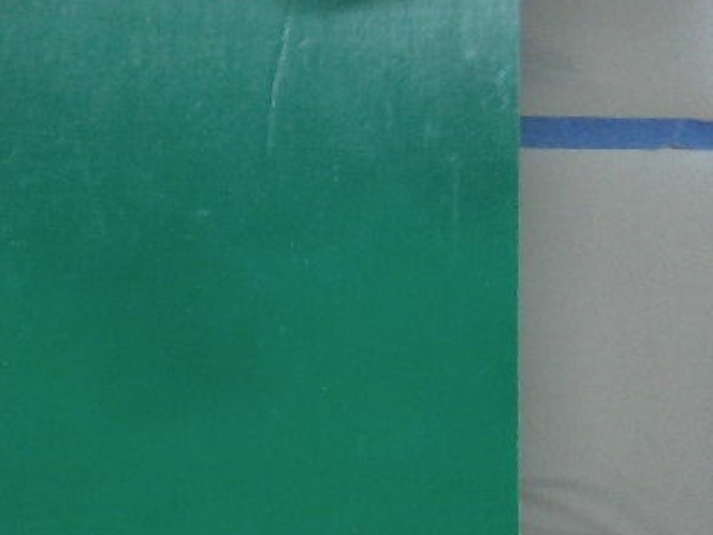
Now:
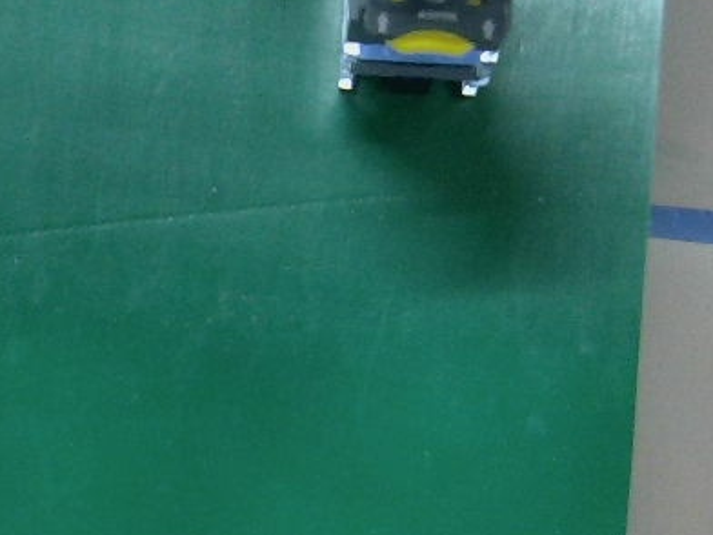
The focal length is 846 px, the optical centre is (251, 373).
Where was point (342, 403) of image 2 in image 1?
[258, 327]
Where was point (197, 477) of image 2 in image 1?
[133, 408]
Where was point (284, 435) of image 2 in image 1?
[208, 362]
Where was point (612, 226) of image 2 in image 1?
[487, 142]
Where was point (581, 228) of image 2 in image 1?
[459, 146]
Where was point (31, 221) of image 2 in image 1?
out of view
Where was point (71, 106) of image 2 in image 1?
out of view
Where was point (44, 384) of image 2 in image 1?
out of view
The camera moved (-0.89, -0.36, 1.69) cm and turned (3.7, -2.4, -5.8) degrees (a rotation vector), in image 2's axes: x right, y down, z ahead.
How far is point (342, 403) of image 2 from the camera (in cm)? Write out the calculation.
Same point in image 1: (258, 327)
Lens distortion: small
Without the rotation = (258, 327) rotated by (-3.7, 2.4, 5.8) degrees = (295, 384)
Parallax in x = 295 - 342 = -47 px
Pixels from centre = 295 - 251 = 44 px
Depth = (focal length * move right - pixels from centre * move ahead) / parallax = (846 * (-0.89) - 44 * 1.69) / (-47) = (-752.94 - 74.36) / (-47) = -827.3 / (-47) = 17.6 cm
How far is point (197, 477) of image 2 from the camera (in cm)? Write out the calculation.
Same point in image 1: (133, 408)
Lens distortion: small
Without the rotation = (133, 408) rotated by (-3.7, 2.4, 5.8) degrees = (163, 452)
Parallax in x = 163 - 197 = -34 px
Pixels from centre = 163 - 251 = -88 px
Depth = (focal length * move right - pixels from centre * move ahead) / parallax = (846 * (-0.89) - (-88) * 1.69) / (-34) = (-752.94 - (-148.72)) / (-34) = -604.22 / (-34) = 17.8 cm
